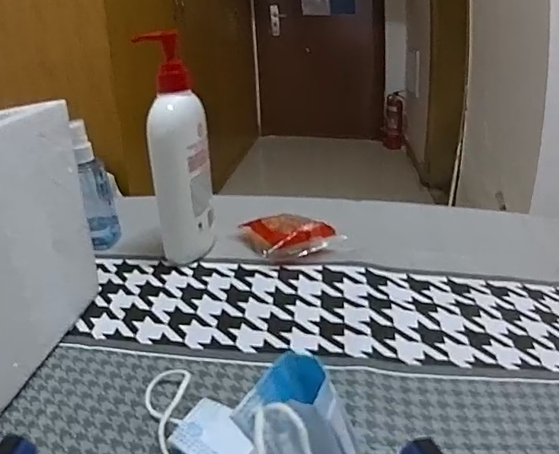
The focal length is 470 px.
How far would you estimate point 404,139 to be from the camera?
11.783 feet

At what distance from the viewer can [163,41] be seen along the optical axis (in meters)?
0.348

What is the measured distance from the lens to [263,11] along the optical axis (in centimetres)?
353.8

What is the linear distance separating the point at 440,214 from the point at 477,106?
1.519 meters

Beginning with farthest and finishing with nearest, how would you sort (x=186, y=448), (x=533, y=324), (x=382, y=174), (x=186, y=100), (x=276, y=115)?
1. (x=276, y=115)
2. (x=382, y=174)
3. (x=186, y=100)
4. (x=533, y=324)
5. (x=186, y=448)

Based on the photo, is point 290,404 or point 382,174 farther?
point 382,174

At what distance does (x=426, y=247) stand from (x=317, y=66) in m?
3.516

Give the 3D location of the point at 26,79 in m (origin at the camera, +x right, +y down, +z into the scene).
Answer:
(-0.836, -0.544, 1.381)

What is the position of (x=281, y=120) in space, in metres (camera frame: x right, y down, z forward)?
(0.030, -0.904, 3.904)

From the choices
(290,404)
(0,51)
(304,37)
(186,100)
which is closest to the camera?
(290,404)

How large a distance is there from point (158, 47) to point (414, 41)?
82.35 inches

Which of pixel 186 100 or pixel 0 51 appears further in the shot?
pixel 0 51

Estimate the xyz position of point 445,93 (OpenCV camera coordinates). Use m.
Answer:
(0.989, -0.814, 2.575)

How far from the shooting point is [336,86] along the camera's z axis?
3728 millimetres

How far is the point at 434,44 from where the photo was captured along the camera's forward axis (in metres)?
2.482

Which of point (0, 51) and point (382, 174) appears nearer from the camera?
point (0, 51)

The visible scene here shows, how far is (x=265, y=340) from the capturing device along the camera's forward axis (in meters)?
0.305

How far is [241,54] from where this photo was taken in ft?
10.569

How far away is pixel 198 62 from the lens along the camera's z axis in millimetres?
2242

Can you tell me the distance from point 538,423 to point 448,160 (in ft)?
8.816

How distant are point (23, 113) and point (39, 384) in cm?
17.8

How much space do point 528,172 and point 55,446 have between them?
1393mm

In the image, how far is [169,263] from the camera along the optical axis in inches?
15.95
